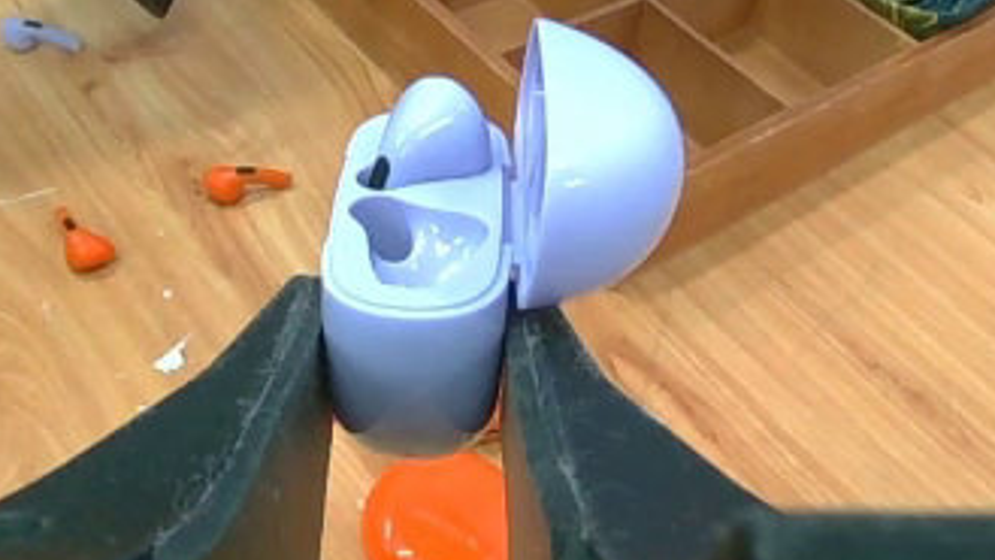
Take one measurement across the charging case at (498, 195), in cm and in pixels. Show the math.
Real size: about 4.6 cm
Edge pixels: (330, 371), (628, 61)
Size in pixels = sqrt((628 - 330)^2 + (371 - 61)^2) = 430 px
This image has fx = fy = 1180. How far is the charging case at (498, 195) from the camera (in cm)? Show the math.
Distance from the camera = focal length * real size / size in pixels = 1180 * 4.6 / 430 = 12.6 cm
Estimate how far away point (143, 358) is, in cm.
38.4
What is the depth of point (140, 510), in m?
0.08
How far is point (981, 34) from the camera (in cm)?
52.2
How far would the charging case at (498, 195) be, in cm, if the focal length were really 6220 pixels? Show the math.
Distance from the camera = focal length * real size / size in pixels = 6220 * 4.6 / 430 = 66.5 cm
